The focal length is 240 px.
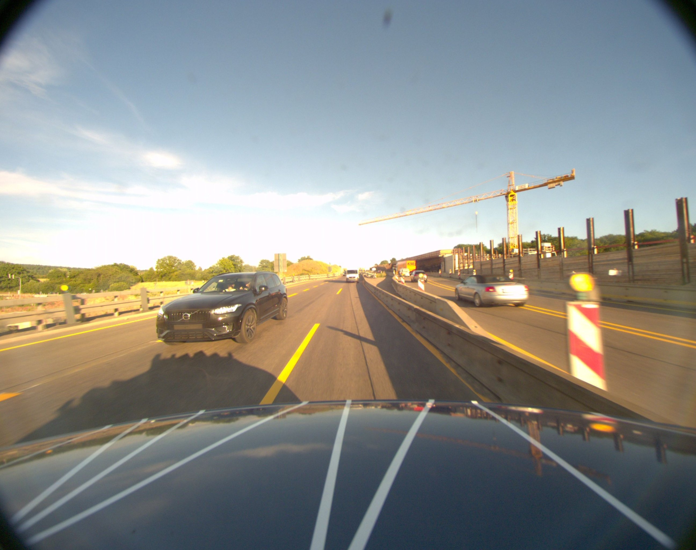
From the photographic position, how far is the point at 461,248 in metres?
57.9

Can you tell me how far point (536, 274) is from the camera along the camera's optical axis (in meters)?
29.2

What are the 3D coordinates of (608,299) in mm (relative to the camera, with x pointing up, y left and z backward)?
(-1011, -12065, -11363)

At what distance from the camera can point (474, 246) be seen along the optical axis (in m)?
43.7

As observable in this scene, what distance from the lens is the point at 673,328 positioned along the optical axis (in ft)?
21.2

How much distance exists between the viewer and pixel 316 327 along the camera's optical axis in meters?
7.93

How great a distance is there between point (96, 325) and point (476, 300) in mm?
14875

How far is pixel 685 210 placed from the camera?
1646 centimetres

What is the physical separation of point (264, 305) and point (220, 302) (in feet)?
4.39

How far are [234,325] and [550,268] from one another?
33.3m

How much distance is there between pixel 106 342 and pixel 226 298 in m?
4.16

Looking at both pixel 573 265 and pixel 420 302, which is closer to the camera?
pixel 420 302

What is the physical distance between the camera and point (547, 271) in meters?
27.6

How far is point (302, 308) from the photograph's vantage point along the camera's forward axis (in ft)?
41.4

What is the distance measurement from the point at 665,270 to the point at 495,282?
745 inches

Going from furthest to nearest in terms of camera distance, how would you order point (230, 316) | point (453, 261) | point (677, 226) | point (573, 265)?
point (453, 261) → point (573, 265) → point (677, 226) → point (230, 316)

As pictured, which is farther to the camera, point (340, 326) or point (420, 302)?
point (420, 302)

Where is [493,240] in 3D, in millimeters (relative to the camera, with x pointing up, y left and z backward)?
(5789, -22516, -38157)

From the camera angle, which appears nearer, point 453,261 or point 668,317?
point 668,317

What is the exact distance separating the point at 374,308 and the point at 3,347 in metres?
11.8

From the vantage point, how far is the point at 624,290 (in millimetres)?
10719

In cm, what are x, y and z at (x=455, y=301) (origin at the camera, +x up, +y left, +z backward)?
(-128, -571, -1315)

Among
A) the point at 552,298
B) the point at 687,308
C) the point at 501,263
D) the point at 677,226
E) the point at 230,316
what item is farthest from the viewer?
the point at 501,263
